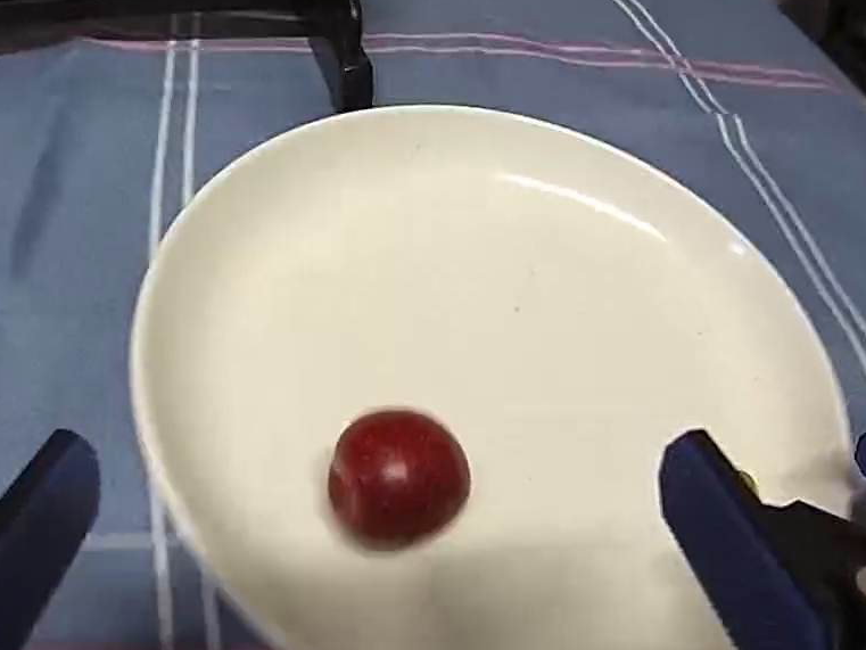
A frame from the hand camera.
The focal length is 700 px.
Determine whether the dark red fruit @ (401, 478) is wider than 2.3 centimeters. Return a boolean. true
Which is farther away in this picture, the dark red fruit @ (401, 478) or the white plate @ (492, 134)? white plate
